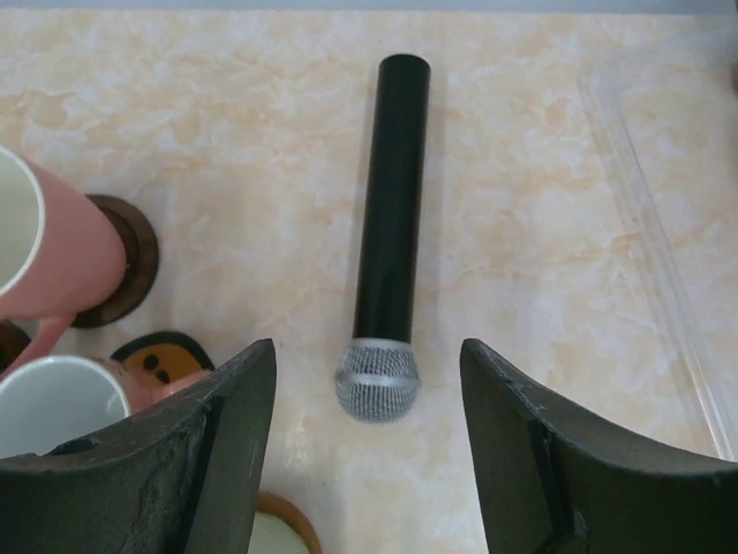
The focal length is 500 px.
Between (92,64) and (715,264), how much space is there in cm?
45.9

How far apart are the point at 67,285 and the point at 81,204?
0.142 feet

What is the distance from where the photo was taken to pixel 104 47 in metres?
0.364

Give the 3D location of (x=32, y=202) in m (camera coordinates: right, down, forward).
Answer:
(-0.176, -0.039, 0.264)

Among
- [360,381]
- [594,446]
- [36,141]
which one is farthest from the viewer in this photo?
[36,141]

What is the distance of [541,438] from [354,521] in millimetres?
260

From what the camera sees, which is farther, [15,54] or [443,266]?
[15,54]

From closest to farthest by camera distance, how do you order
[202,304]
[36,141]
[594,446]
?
[594,446]
[202,304]
[36,141]

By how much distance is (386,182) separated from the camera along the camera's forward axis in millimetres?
309

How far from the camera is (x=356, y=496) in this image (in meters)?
0.307

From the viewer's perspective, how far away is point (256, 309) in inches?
12.93

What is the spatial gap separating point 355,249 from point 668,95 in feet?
0.831

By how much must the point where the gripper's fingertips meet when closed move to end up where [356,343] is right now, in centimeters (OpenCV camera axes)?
(-0.7, 1.7, 13.8)

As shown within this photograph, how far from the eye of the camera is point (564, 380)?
31.8cm

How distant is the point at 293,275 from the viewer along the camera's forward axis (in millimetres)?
332

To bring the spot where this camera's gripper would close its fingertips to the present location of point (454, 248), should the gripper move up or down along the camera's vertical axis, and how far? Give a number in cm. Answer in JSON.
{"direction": "up", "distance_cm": 4.0}

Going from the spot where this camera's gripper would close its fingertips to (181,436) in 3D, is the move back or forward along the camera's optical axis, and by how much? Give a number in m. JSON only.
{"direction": "back", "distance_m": 0.070}

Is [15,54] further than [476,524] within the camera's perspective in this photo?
Yes

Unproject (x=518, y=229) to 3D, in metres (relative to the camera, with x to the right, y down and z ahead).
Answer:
(0.102, -0.032, 0.337)

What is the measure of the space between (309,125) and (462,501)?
26.9 centimetres

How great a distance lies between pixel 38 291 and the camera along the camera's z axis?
0.241 metres

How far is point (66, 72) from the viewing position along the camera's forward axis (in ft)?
1.183

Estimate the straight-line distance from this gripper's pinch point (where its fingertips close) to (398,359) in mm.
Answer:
132

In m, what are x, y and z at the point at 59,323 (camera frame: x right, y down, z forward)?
(-0.181, 0.027, 0.294)

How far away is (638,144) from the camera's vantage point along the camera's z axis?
34.7cm

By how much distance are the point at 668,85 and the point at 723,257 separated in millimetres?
130
